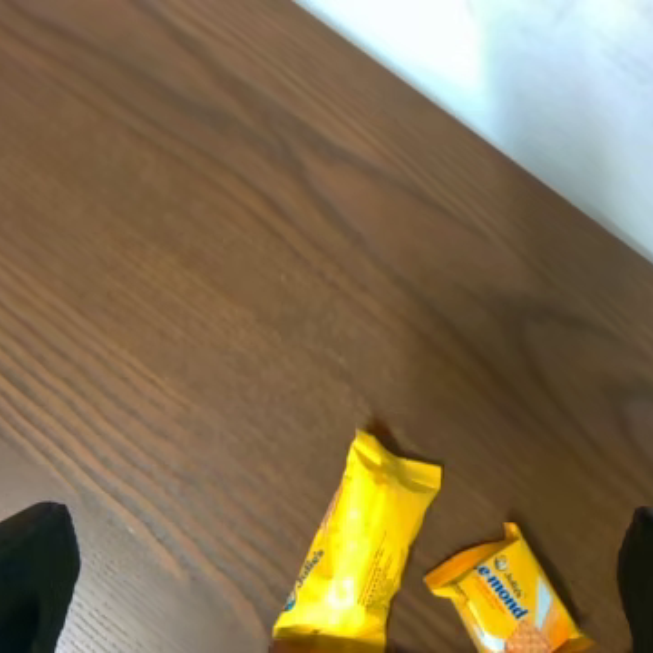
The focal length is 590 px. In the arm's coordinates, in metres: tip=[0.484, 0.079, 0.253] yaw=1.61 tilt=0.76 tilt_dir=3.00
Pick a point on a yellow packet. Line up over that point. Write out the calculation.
Yellow packet: pixel (332, 617)
Where the gripper would land: (264, 508)
Gap right in the picture ≈ 0.038 m
Gap up in the picture ≈ -0.055 m
Picture right, in the arm's axes = (cos(yaw), sin(yaw)) = (cos(1.61), sin(1.61)) = (-0.039, 0.999)
Picture up, in the arm's axes = (-sin(yaw), cos(yaw)) = (-0.999, -0.039)
Move = gap right * picture right + gap up * picture up = 0.038 * (-0.039, 0.999) + (-0.055) * (-0.999, -0.039) = (0.053, 0.040) m
Goal = tip + move = (0.484, 0.079) + (0.053, 0.040) = (0.537, 0.119) m
Length of the move = sqrt(0.053^2 + 0.040^2) = 0.066 m
Lined up to begin with (within 0.02 m)? 0.066 >= 0.02, so no
